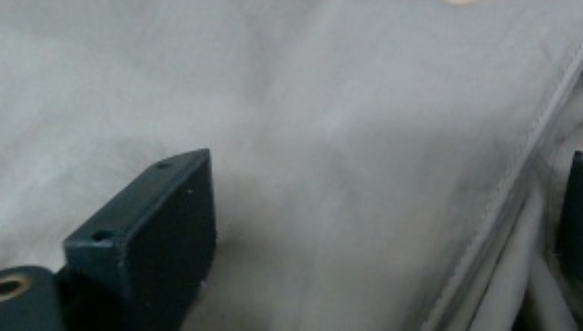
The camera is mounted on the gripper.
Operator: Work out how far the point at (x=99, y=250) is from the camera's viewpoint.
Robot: Close to 2.5in.
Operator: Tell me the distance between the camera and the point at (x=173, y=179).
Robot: That's 3.1in.
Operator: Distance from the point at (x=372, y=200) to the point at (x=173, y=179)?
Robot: I get 1.5in.
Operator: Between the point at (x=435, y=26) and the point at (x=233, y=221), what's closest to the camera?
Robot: the point at (x=233, y=221)
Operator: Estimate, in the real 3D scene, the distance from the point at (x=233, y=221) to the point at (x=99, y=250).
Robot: Looks like 1.2in.
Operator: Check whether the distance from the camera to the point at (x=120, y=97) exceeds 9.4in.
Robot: No.
